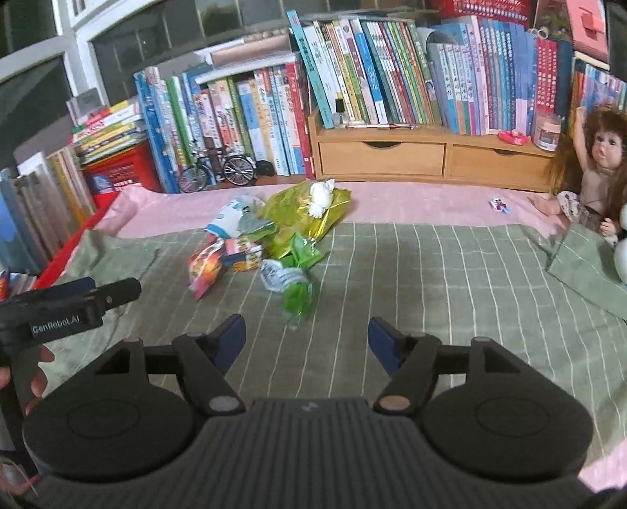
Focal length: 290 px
Point column 311, row 56 is it farther from camera than point column 231, row 186? Answer in JSON. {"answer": false}
Work out how far point column 84, row 210 is from point column 346, row 9. [m] Answer in JSON. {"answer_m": 0.82}
Work out how far point column 413, row 372 is from the camera's viewpoint. [m] Answer in JSON. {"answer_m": 0.07}
